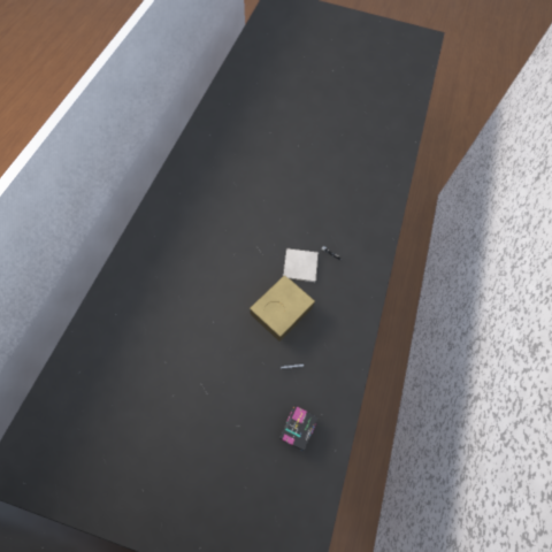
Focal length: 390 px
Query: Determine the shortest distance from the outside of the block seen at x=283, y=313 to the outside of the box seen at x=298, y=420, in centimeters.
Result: ~13 centimeters
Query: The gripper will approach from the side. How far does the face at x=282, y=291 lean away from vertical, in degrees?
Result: ~90 degrees
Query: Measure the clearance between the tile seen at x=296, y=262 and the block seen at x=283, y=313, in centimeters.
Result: ~1 centimeter
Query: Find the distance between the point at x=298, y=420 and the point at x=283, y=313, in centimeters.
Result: ~21 centimeters
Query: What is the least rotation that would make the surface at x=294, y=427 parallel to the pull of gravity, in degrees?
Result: ~90 degrees
